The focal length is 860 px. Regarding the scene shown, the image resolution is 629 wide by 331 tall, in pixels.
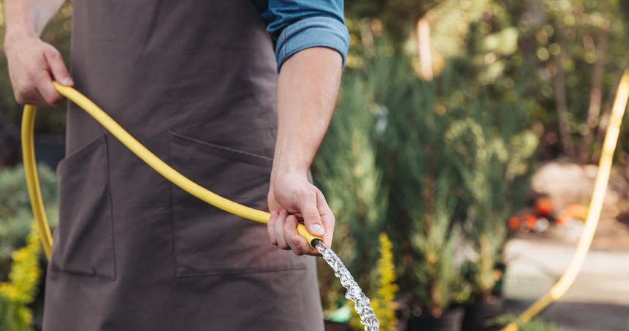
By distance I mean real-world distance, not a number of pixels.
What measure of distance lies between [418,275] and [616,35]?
4.20m

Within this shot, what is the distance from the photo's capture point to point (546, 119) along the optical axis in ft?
28.1

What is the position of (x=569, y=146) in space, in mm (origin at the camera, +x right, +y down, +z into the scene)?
(2393, -178, 8122)

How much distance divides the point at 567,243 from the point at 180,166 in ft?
18.2

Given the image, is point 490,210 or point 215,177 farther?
point 490,210

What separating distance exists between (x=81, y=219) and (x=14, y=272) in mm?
1967

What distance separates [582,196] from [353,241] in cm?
467

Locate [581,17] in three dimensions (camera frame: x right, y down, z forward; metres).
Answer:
(2.48, -1.37, 8.07)

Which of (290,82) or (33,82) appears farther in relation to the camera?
(33,82)

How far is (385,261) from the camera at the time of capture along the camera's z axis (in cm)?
279

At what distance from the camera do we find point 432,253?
3.59m

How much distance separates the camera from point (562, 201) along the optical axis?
24.4 feet

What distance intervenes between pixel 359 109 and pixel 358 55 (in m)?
1.87

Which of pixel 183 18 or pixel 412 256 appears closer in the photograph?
pixel 183 18

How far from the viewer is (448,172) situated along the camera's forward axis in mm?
3701

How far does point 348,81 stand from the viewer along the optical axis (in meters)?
3.79

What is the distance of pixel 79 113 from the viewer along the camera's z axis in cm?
158

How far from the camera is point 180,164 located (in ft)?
4.84

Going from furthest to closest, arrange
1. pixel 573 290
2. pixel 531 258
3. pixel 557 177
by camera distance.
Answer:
pixel 557 177
pixel 531 258
pixel 573 290

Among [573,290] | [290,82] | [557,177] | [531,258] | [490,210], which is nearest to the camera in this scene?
[290,82]

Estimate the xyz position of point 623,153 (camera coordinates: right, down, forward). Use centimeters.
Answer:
(301, -12, 842)

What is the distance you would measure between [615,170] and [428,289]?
5.07 metres

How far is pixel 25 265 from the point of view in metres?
3.27
